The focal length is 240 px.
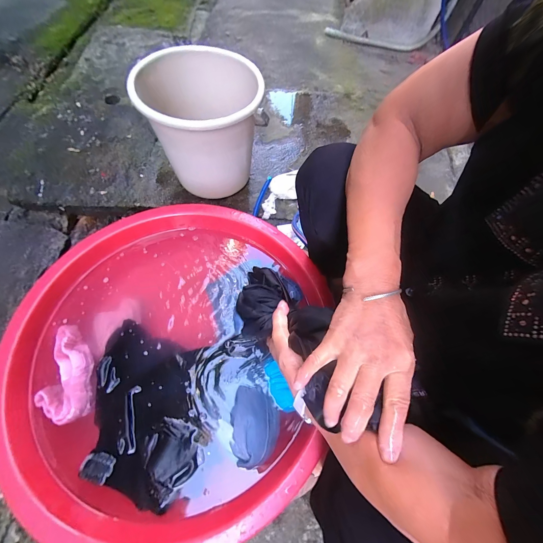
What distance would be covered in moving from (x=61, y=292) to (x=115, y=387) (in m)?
0.25

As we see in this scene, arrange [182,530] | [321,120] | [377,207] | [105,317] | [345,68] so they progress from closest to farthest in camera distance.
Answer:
[377,207]
[182,530]
[105,317]
[321,120]
[345,68]

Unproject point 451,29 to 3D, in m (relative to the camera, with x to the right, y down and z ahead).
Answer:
(0.815, -1.095, 1.101)

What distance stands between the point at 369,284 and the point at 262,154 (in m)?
0.81

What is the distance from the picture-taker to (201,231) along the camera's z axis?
0.65 metres

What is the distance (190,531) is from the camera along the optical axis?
0.40m

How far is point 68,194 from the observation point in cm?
81.9

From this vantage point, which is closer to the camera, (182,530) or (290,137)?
(182,530)

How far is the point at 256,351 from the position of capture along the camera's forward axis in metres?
0.54

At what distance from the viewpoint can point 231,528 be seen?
1.288 ft

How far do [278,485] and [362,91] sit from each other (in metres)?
1.43

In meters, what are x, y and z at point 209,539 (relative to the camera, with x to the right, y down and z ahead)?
(-0.099, 0.426, 0.386)

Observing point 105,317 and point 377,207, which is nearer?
point 377,207

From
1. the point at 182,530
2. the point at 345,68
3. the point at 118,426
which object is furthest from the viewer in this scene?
the point at 345,68

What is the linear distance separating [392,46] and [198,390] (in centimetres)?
175.1

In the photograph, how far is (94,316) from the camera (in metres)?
0.56

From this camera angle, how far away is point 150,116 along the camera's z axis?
1.796ft

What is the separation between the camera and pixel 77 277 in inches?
22.42

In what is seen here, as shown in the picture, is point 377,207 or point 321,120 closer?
point 377,207

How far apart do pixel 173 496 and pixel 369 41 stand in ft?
6.19

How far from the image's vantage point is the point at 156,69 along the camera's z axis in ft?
2.08

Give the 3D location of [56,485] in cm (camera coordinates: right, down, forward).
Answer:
(-37.1, 36.9, 41.9)
